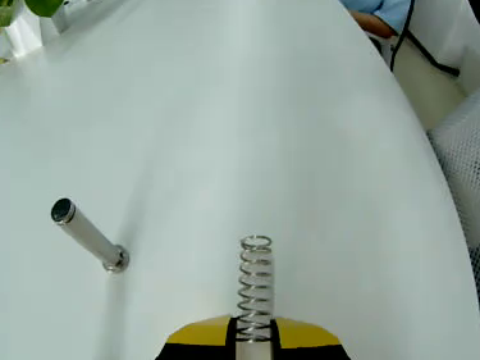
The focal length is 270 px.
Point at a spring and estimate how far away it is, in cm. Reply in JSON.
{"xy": [254, 315], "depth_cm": 12.0}
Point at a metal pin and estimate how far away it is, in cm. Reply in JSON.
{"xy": [65, 215], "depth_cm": 9.1}
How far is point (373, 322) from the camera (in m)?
0.123
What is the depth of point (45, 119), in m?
0.211
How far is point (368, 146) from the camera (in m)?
0.187
